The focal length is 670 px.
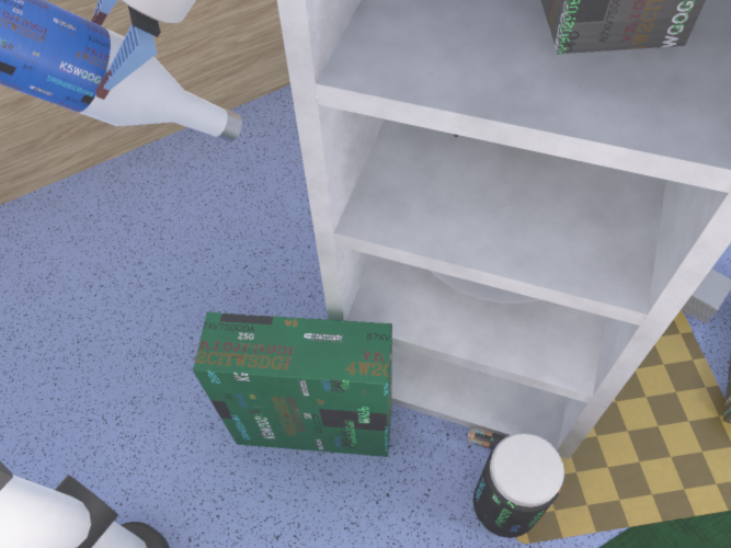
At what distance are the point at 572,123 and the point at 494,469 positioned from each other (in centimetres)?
34.7

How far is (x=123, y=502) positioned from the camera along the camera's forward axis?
2.424 feet

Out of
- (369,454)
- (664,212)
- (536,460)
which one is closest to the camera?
(664,212)

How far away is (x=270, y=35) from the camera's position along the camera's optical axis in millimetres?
1001

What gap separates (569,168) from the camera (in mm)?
558

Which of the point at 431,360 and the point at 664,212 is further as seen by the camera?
the point at 431,360

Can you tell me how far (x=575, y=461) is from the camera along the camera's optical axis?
0.748m

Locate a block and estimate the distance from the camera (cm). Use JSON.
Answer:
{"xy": [708, 296], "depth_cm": 81.2}

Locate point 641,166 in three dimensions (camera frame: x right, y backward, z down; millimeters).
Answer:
(152, -372, -59)

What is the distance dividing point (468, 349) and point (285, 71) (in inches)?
24.61

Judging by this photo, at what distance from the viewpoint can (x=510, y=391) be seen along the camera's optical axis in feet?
2.549

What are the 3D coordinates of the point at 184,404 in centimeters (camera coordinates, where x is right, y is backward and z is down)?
(-21.8, -79.9, 15.8)

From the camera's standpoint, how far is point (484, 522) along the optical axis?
695mm

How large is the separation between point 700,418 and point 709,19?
1.656 feet

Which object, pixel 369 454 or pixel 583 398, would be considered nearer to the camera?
pixel 583 398

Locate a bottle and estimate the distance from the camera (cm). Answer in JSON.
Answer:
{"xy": [44, 58], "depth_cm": 51.6}

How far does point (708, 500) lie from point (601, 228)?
38.6 centimetres

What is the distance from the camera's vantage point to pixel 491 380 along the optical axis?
30.90 inches

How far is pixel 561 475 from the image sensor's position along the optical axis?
60.2 cm
